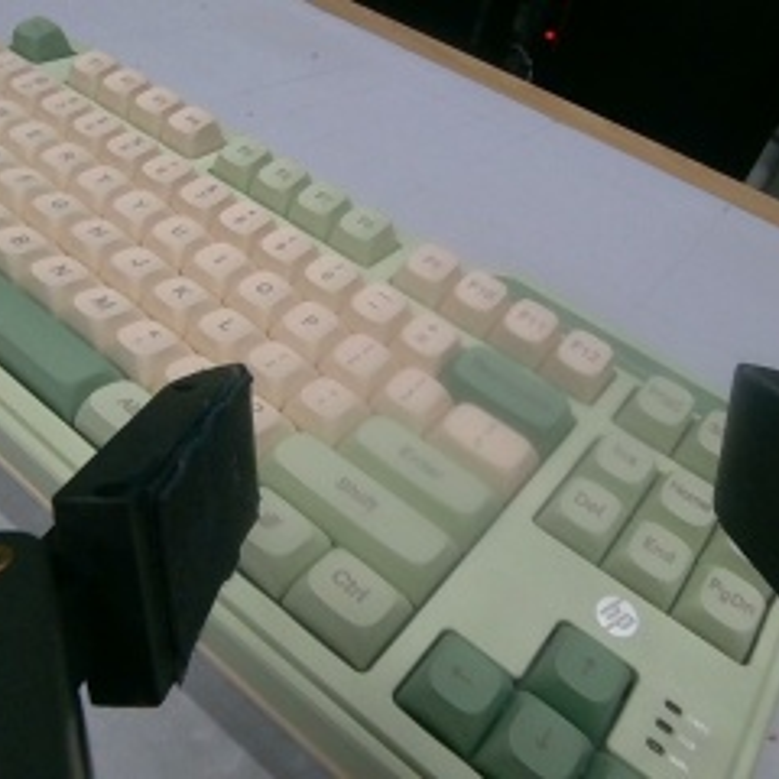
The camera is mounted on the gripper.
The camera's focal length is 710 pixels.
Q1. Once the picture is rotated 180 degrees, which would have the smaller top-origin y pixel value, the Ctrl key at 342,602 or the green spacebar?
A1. the Ctrl key

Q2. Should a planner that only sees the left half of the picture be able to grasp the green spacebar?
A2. yes

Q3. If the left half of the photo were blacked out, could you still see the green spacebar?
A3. no

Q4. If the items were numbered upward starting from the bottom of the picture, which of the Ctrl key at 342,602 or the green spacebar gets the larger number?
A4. the green spacebar

